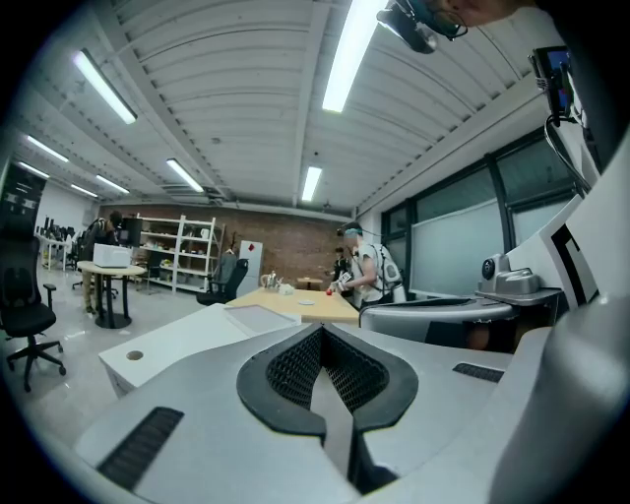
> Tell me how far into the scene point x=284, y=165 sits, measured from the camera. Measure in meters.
Looks like 2.548 meters.
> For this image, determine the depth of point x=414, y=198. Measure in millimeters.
Approximately 2582 millimeters.
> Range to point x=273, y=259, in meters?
Somewhere near 4.048 meters.
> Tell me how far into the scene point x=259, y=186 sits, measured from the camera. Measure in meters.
3.387 meters or so.
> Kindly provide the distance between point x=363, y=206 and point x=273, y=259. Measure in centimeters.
Close to 287.2 centimeters.
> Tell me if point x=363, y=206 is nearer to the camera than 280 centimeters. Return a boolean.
false
